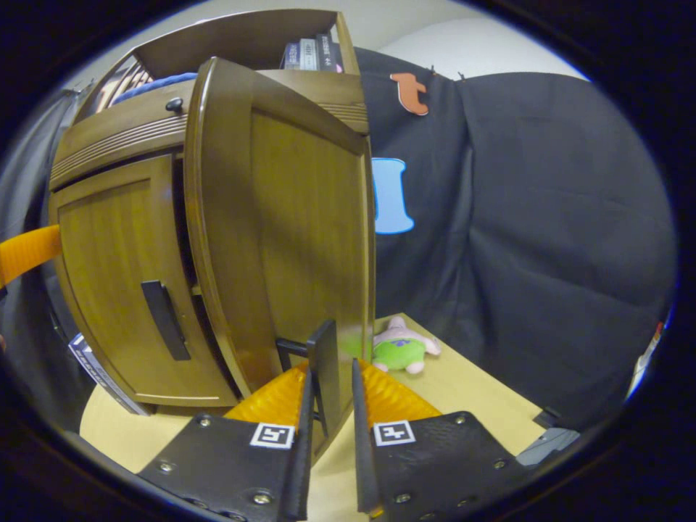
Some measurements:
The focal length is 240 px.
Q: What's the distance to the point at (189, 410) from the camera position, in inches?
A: It's roughly 12.5 in from the lens.
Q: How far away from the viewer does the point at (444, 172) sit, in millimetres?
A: 832 mm, roughly.
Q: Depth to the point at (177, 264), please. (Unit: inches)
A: Around 9.2 in.
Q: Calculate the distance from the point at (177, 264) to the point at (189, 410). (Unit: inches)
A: Best guess: 16.0 in.
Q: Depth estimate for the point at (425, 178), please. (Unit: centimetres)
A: About 81.2 cm from the camera.
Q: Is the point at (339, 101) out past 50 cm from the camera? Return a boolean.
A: False
